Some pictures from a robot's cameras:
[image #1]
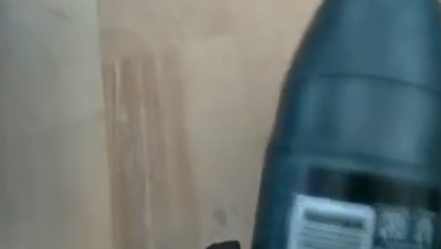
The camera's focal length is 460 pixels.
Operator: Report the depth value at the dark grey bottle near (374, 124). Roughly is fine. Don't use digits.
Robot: Eighty-nine millimetres
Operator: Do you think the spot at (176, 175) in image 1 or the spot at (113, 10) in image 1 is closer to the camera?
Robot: The spot at (176, 175) in image 1
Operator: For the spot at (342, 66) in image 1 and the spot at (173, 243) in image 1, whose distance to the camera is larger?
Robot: The spot at (173, 243) in image 1
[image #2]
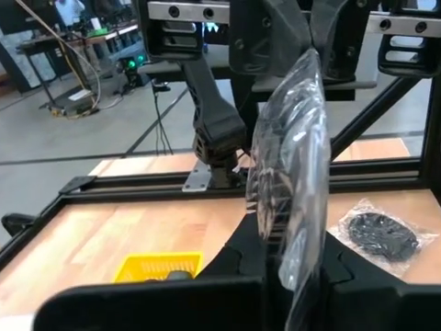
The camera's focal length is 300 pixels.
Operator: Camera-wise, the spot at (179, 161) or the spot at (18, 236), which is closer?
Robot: The spot at (18, 236)
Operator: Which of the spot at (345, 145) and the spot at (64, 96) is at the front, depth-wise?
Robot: The spot at (345, 145)
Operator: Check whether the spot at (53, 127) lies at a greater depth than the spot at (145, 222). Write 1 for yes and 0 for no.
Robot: 1
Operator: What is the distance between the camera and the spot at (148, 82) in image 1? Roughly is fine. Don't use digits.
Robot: One hundred fifty-six millimetres
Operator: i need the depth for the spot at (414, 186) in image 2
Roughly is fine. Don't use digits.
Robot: Four hundred sixty-four millimetres
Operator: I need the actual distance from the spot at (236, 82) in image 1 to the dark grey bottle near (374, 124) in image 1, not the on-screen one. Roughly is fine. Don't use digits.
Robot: Sixty-six millimetres
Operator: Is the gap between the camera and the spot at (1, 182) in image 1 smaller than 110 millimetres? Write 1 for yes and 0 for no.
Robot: 0
